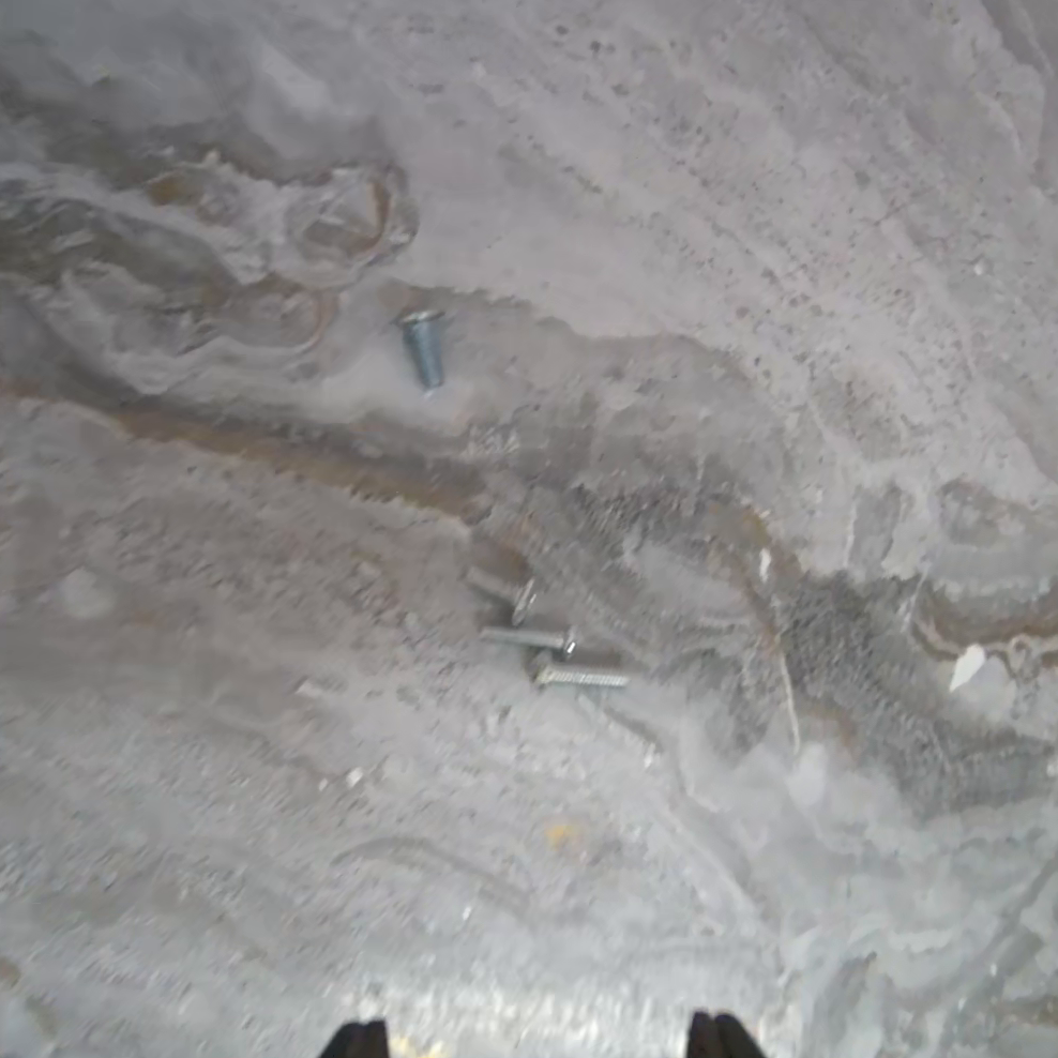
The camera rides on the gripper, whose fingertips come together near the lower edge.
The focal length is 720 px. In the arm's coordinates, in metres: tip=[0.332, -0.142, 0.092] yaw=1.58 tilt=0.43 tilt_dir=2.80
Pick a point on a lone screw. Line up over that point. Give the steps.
Lone screw: at (422, 350)
Spot straight below the gripper: (487, 836)
Error right in the image ≈ -0.014 m
Error up in the image ≈ 0.104 m
Image right, in the arm's axes = (cos(yaw), sin(yaw)) = (cos(1.58), sin(1.58)) = (-0.009, 1.000)
Image up, in the arm's axes = (-sin(yaw), cos(yaw)) = (-1.000, -0.009)
Move = error right * image right + error up * image up = -0.014 * (-0.009, 1.000) + 0.104 * (-1.000, -0.009) = (-0.104, -0.015) m
Goal = tip + move = (0.332, -0.142) + (-0.104, -0.015) = (0.228, -0.157) m
Distance to move = sqrt((-0.104)^2 + (-0.015)^2) = 0.105 m
Already lined up (within 0.02 m)? 0.105 >= 0.02, so no
